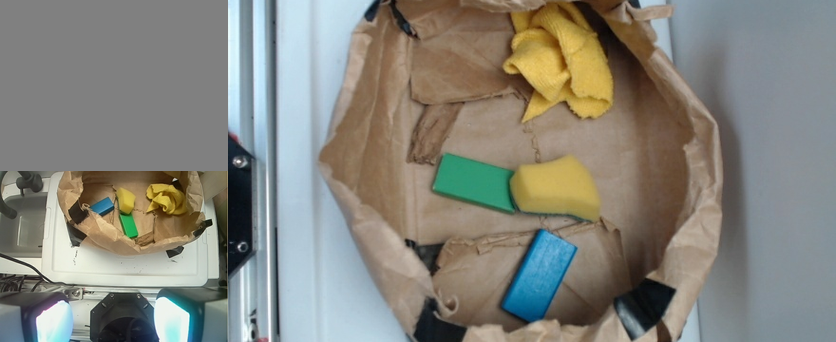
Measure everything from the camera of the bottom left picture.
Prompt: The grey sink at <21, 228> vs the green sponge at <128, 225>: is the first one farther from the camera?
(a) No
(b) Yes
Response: (b) Yes

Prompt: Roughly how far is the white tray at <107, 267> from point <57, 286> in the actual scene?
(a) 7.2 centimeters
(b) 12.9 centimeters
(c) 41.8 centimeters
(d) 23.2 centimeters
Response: (b) 12.9 centimeters

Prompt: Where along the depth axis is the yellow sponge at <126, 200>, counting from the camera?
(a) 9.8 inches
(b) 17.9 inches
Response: (a) 9.8 inches

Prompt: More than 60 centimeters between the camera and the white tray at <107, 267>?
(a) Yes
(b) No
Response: (b) No

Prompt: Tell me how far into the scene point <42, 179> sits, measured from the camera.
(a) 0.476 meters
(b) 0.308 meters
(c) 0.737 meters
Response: (b) 0.308 meters

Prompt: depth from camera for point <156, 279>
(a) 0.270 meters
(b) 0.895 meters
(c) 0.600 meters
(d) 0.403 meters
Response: (a) 0.270 meters

